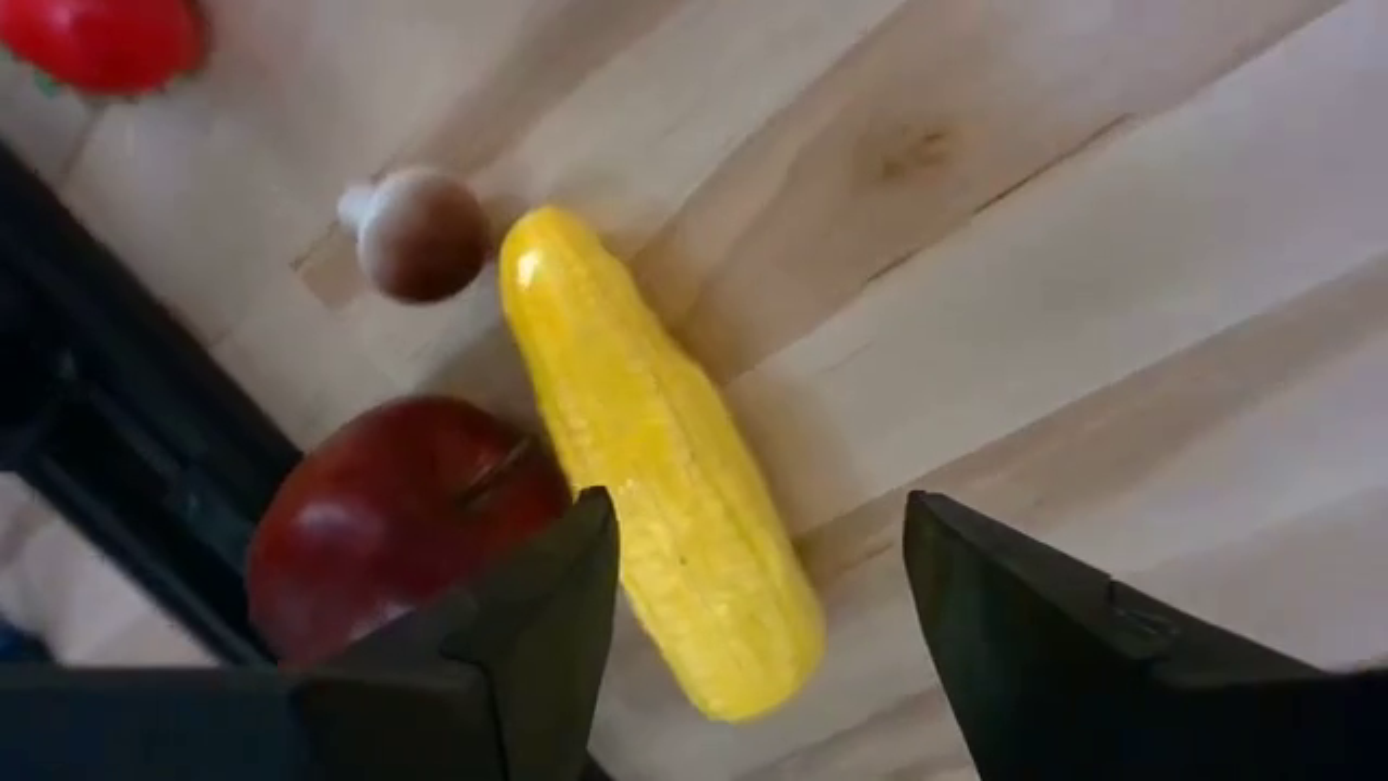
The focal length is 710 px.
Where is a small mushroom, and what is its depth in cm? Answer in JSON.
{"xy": [417, 235], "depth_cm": 14.8}
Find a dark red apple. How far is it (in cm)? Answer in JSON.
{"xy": [395, 526], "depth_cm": 14.5}
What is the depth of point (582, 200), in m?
0.157
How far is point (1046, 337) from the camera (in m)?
0.149
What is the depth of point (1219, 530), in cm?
15.9
